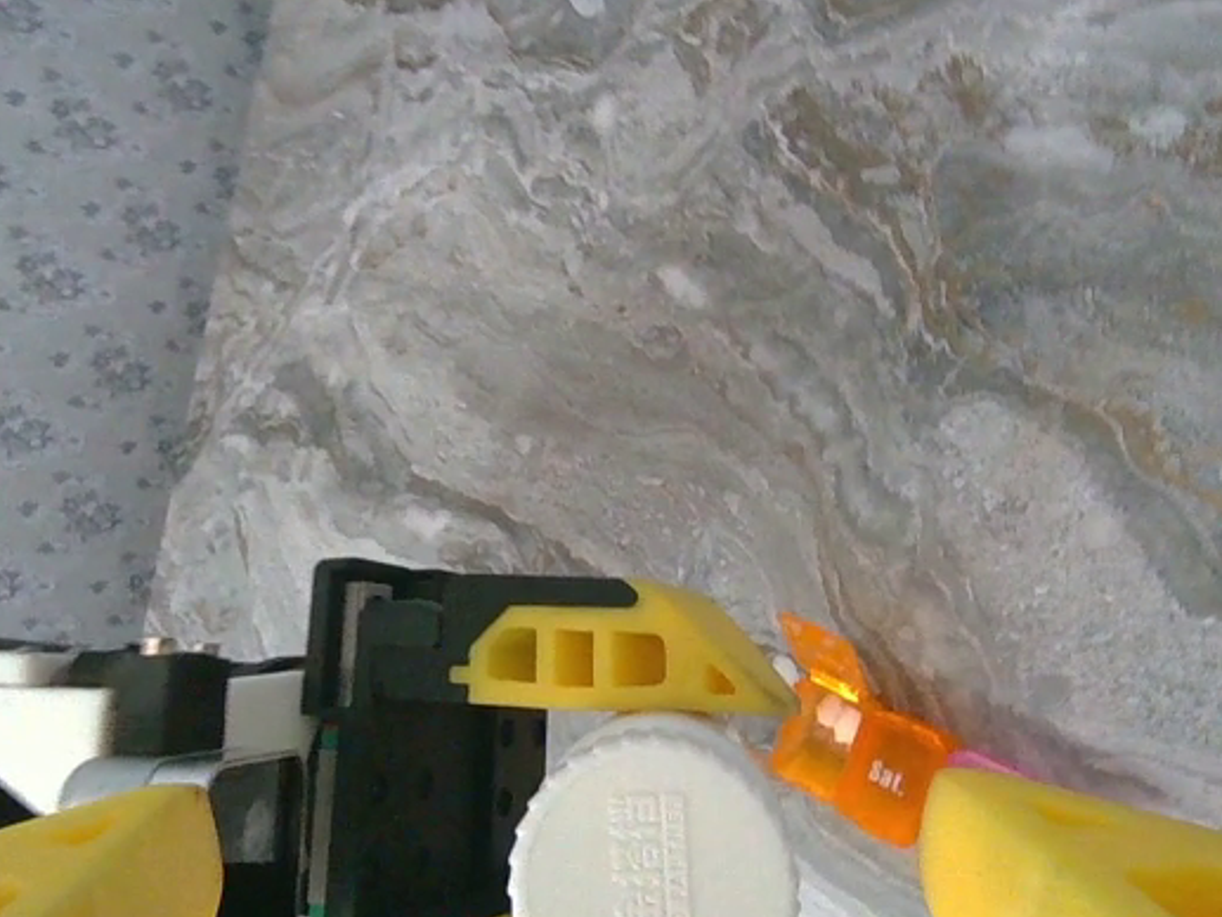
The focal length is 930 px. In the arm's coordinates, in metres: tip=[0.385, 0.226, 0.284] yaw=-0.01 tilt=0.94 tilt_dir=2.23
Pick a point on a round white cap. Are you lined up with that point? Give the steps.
Round white cap: at (653, 885)
Going straight down, the gripper lands at: (788, 785)
Gap right in the image: about -0.017 m
Gap up in the image: about -0.013 m
Image right, in the arm's axes = (cos(yaw), sin(yaw)) = (cos(-0.01), sin(-0.01)) = (1.000, -0.010)
Image up, in the arm's axes = (-sin(yaw), cos(yaw)) = (0.010, 1.000)
Move = gap right * image right + gap up * image up = -0.017 * (1.000, -0.010) + (-0.013) * (0.010, 1.000) = (-0.017, -0.013) m
New position = tip + move = (0.385, 0.226) + (-0.017, -0.013) = (0.368, 0.213) m
Distance to move = sqrt((-0.017)^2 + (-0.013)^2) = 0.021 m
Lined up (within 0.02 m)? 0.021 >= 0.02, so no
